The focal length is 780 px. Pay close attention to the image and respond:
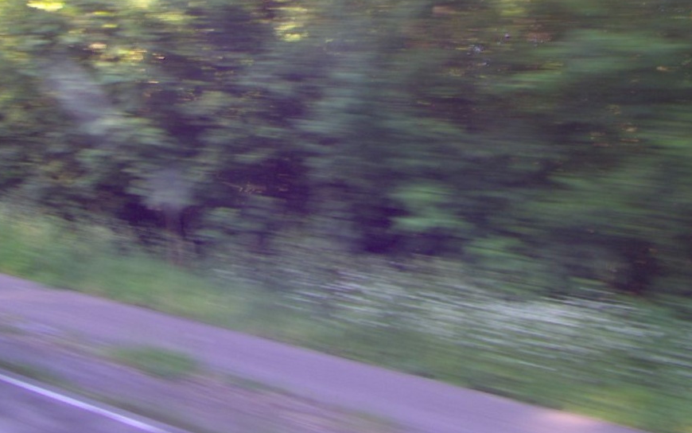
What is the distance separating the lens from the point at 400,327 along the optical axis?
8.96m

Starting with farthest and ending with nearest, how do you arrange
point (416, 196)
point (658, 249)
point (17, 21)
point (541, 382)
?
point (17, 21), point (658, 249), point (416, 196), point (541, 382)

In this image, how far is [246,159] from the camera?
1111 cm

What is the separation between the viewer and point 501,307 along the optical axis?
8390 millimetres

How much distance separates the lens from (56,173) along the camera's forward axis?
15.0 metres

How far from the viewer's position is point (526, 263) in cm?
930

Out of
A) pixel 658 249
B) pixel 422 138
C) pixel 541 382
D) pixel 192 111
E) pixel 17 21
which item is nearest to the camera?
pixel 541 382

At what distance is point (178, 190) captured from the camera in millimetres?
12142

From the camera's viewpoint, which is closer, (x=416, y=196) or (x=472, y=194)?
(x=416, y=196)

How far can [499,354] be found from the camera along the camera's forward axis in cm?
865

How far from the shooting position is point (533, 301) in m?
9.08

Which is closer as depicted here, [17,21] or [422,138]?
[422,138]

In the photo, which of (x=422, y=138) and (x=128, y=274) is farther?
(x=128, y=274)

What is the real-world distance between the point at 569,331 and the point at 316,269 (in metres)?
3.75

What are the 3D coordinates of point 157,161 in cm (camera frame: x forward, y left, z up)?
(1190, 293, 81)

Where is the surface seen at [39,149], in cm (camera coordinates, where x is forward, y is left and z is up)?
(1510, 613, 128)

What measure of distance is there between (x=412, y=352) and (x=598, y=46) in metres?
3.82

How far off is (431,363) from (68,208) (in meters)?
8.55

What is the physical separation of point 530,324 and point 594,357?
70cm

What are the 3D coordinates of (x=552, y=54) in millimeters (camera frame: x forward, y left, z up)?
(9305, -2350, 1793)

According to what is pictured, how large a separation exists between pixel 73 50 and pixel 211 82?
2.63 metres

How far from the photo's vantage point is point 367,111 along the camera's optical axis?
889 centimetres

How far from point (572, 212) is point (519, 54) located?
7.60 ft
